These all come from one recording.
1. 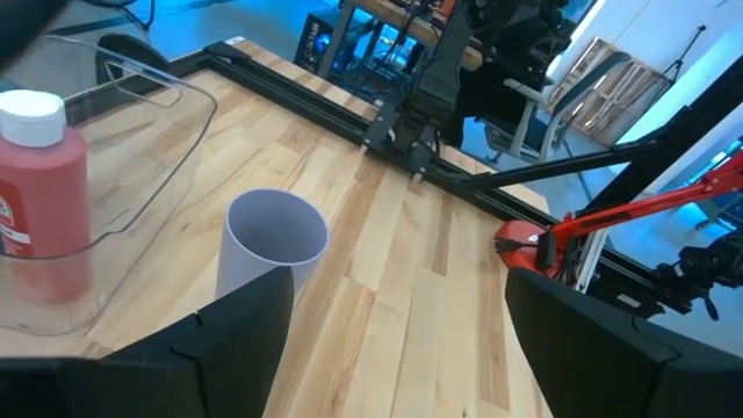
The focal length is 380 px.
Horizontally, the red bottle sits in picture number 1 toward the left.
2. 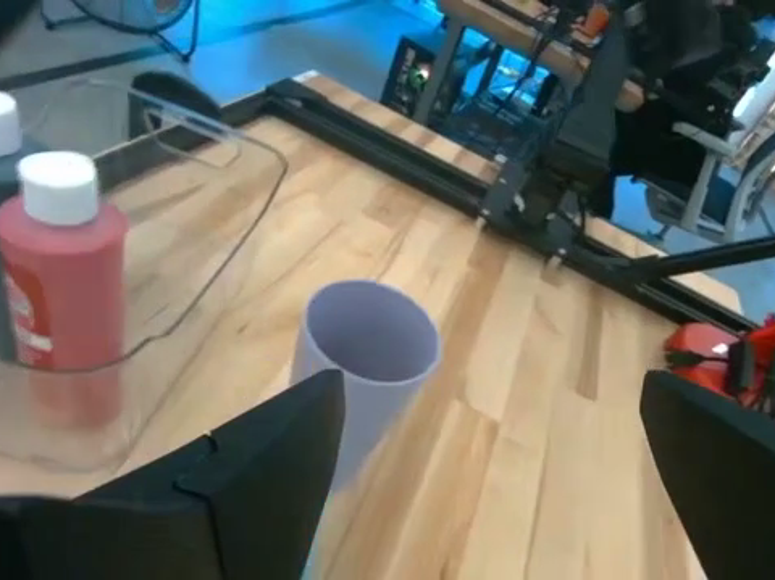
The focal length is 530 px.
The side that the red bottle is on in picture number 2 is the left.
